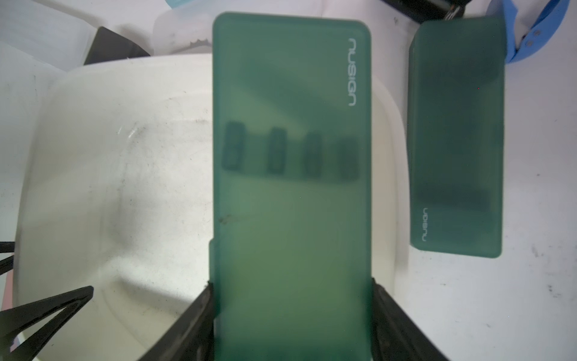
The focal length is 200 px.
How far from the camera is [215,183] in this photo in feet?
0.26

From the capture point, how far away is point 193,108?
9.55 inches

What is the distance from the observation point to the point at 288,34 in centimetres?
8.4

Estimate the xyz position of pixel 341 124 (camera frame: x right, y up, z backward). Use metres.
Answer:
(0.021, 0.021, -0.082)

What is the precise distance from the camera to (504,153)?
0.19 m

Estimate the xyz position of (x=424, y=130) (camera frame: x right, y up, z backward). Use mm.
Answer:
(123, 42, -184)

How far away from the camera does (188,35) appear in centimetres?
26.0

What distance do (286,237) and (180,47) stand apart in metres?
0.29

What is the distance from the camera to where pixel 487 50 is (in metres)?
0.18

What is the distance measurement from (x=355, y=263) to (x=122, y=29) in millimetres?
414

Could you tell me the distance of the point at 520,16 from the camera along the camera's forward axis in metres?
0.19

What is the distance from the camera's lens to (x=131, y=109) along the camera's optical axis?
0.757 feet

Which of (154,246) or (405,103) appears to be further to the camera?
(154,246)

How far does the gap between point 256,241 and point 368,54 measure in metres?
0.08

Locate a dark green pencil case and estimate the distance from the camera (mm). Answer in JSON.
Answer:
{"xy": [290, 149], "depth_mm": 81}

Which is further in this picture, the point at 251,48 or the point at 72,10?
the point at 72,10

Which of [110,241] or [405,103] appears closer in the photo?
[405,103]

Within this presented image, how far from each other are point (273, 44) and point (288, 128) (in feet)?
0.11
